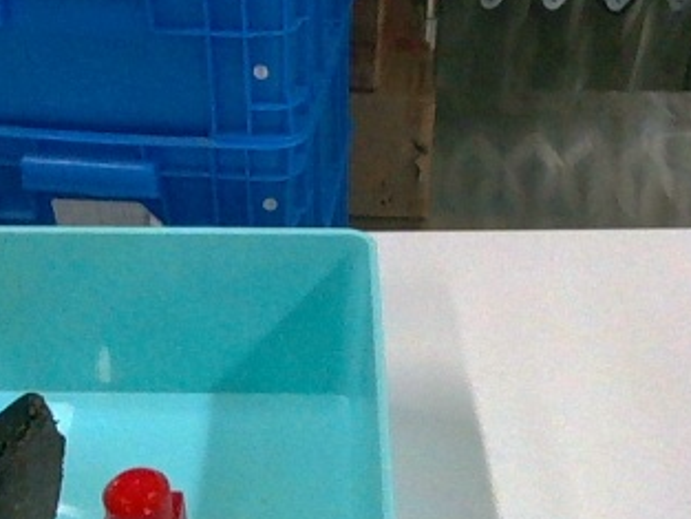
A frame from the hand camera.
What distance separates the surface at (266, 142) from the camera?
Approx. 25.4 inches
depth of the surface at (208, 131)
Approx. 25.6 inches
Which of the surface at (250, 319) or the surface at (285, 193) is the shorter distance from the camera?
The surface at (250, 319)
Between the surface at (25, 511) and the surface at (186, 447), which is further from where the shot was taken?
The surface at (186, 447)
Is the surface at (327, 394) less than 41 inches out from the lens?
Yes
